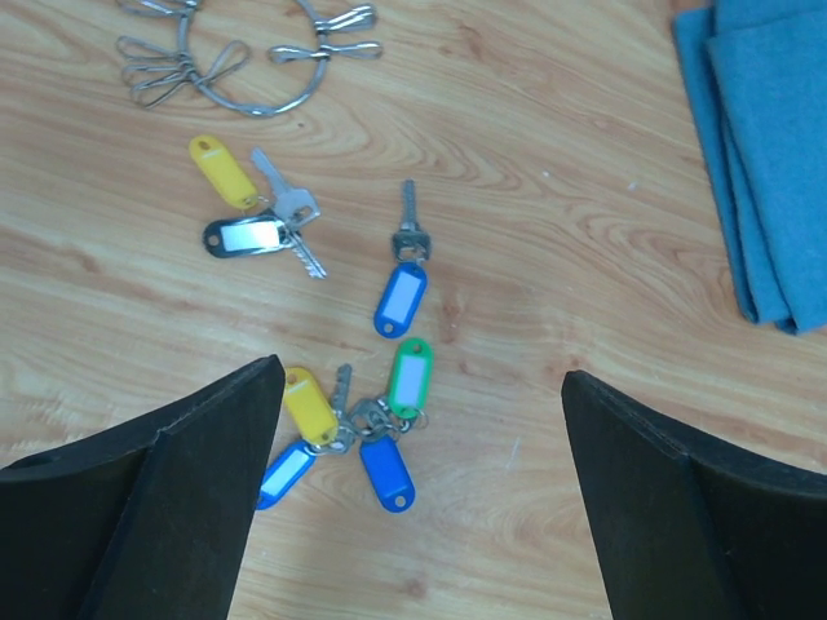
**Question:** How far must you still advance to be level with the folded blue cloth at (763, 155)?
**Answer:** Around 23.4 cm to go.

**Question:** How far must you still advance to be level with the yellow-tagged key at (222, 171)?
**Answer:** Around 16.3 cm to go.

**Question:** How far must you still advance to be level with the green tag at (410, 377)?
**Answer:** Around 8.7 cm to go.

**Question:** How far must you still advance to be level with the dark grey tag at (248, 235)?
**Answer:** Around 13.8 cm to go.

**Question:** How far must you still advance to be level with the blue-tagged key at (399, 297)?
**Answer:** Around 12.6 cm to go.

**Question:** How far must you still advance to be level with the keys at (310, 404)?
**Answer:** Around 6.6 cm to go.

